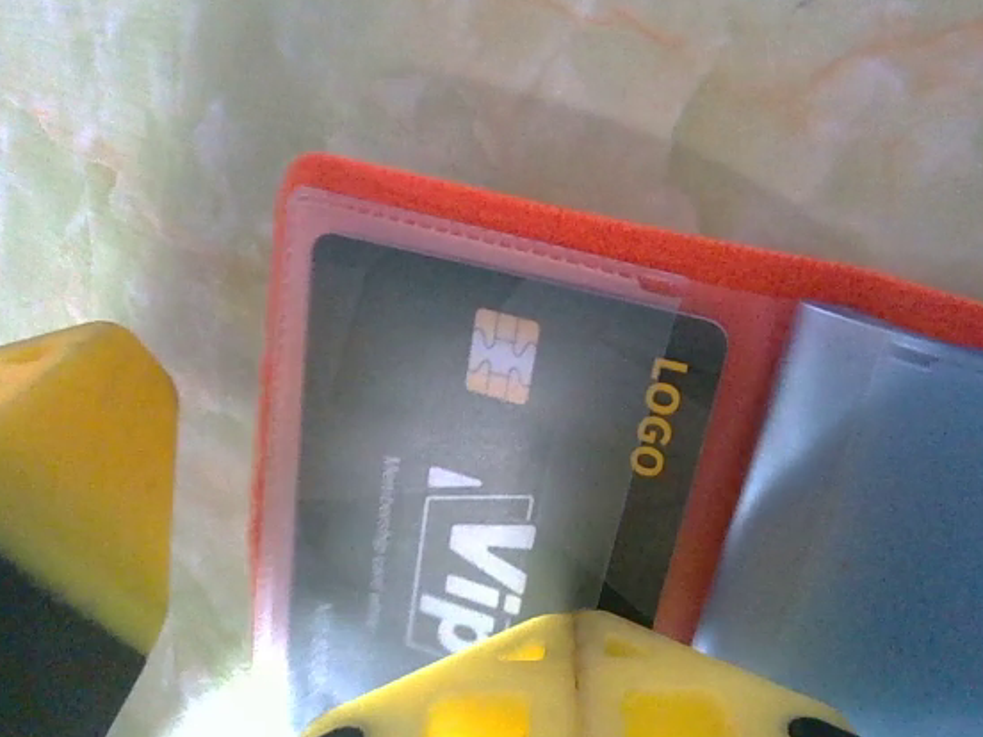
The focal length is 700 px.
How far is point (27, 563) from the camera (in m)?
0.07
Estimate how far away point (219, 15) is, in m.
0.14
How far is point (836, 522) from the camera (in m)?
0.08
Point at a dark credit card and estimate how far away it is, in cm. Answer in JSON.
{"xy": [504, 433], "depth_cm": 9.0}
